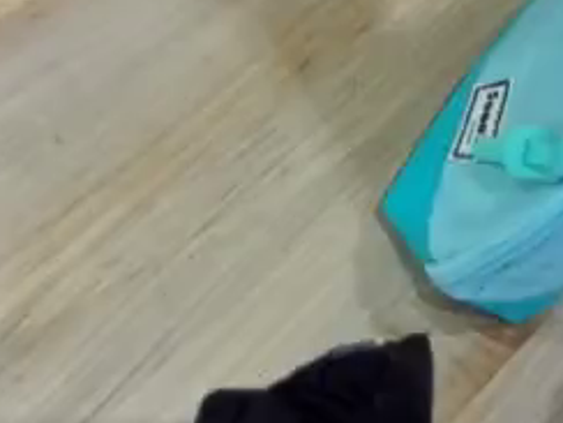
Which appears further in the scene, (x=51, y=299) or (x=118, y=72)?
(x=118, y=72)

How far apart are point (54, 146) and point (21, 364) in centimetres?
8.1

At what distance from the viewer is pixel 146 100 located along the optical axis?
0.344m

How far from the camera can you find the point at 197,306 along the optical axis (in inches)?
12.53

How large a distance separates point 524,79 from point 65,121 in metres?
0.170

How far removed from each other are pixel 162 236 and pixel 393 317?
92mm

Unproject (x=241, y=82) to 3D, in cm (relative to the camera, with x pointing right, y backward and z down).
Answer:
(-1.5, -35.1, -5.1)

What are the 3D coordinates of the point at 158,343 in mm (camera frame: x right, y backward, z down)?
(-44, -313, 48)

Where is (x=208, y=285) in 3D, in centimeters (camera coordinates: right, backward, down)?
(-2.6, -32.2, 2.8)

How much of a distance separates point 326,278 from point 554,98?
110 mm

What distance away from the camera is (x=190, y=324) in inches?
12.43

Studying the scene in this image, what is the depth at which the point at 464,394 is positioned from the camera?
318 mm

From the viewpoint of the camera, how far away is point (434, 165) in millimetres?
316

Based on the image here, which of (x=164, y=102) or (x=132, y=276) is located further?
(x=164, y=102)

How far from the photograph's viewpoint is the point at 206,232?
0.328 metres

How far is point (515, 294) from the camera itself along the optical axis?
11.78 inches

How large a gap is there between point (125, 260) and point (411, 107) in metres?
0.132

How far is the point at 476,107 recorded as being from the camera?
315mm

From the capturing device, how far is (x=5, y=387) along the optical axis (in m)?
0.302

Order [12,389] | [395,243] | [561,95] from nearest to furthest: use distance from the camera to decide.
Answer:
[561,95] → [12,389] → [395,243]

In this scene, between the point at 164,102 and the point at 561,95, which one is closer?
the point at 561,95

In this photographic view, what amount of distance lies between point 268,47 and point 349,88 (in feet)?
0.119

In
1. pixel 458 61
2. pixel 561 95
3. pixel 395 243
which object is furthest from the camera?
pixel 458 61
